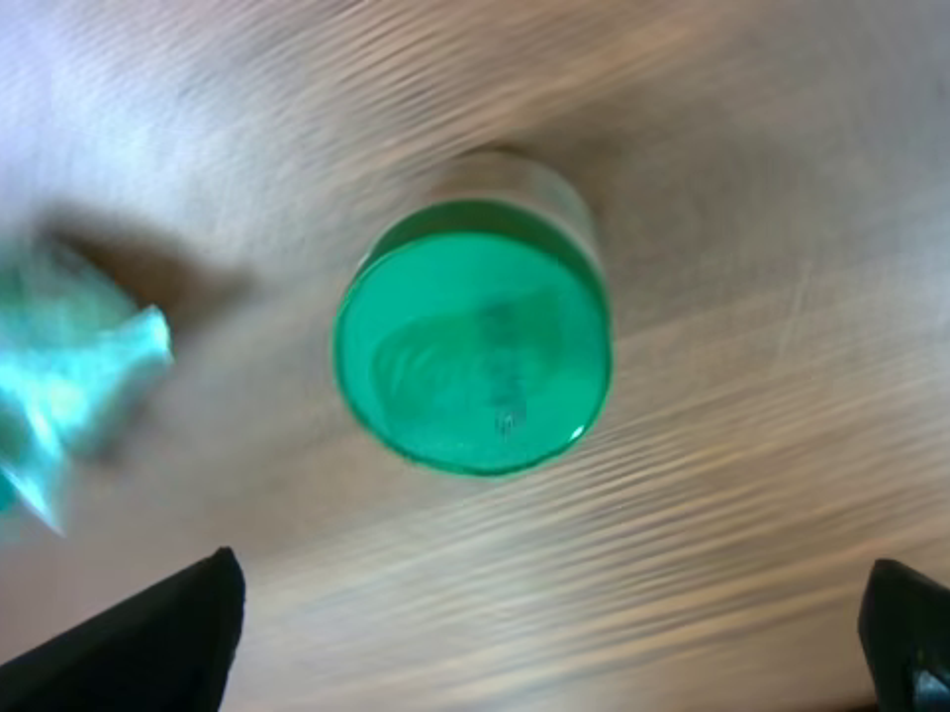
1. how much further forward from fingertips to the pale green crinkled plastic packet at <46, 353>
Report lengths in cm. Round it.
approximately 10 cm
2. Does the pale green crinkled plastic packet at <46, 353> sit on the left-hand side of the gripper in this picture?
yep
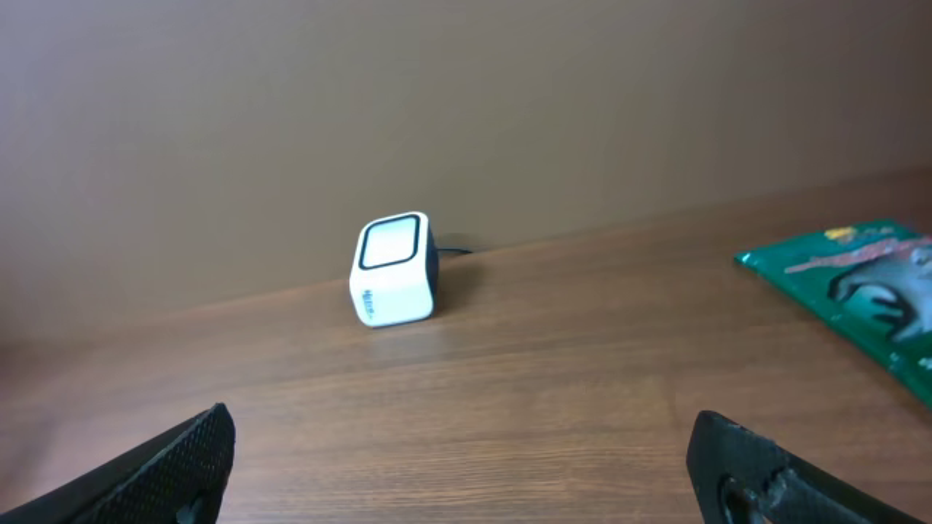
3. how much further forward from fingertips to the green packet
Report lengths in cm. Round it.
approximately 27 cm
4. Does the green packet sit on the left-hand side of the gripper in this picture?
nope
